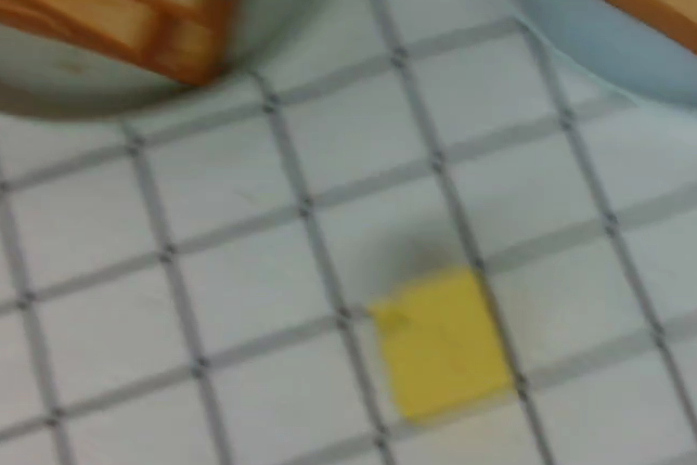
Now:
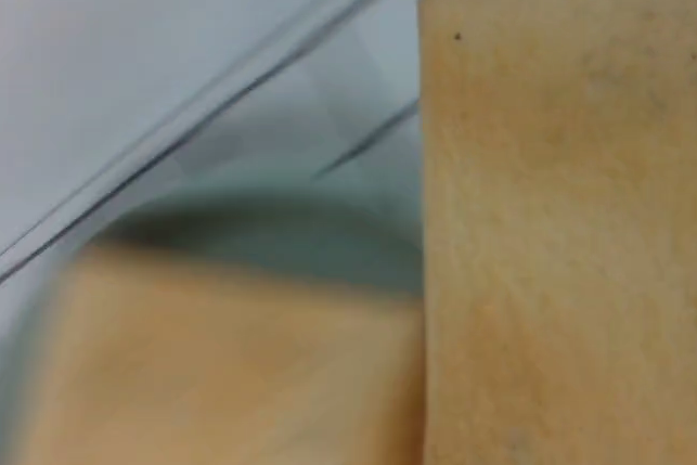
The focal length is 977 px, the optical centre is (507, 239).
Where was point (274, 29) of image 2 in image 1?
out of view
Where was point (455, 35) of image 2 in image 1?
out of view
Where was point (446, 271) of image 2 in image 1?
out of view
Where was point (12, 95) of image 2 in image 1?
out of view
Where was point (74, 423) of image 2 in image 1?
out of view
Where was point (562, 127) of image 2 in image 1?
out of view
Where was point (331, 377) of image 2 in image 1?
out of view
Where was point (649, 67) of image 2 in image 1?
out of view
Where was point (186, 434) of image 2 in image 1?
out of view
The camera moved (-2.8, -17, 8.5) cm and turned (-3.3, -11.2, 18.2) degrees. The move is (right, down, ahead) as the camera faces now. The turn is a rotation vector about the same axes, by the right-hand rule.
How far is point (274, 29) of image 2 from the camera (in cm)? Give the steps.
Match in image 1: out of view, so can't triangulate
Depth ≈ 32.6 cm
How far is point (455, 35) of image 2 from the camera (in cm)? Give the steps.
Match in image 1: out of view, so can't triangulate
Depth ≈ 16.5 cm
